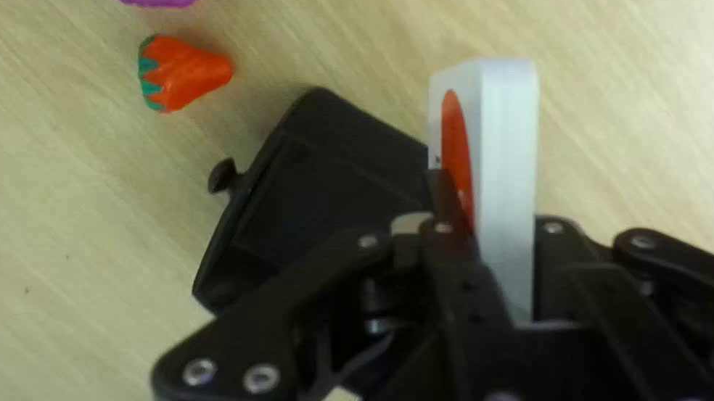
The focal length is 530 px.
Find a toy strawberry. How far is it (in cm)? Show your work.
Location: (184, 71)
Opposite edges: (138, 63), (213, 91)
Size in the image = sqrt((213 - 138)**2 + (91 - 63)**2) = 80 px
Physical size ~ 4.5 cm
Distance from the camera = focal length * physical size / size in the image = 530 * 4.5 / 80 = 29.8 cm
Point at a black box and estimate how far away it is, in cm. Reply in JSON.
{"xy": [328, 190], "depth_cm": 34.5}
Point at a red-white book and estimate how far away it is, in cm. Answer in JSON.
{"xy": [510, 147], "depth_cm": 11.8}
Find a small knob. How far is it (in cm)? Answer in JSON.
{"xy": [223, 175], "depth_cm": 33.1}
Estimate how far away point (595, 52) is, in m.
0.284
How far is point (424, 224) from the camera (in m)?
0.131
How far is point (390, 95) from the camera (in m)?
0.314
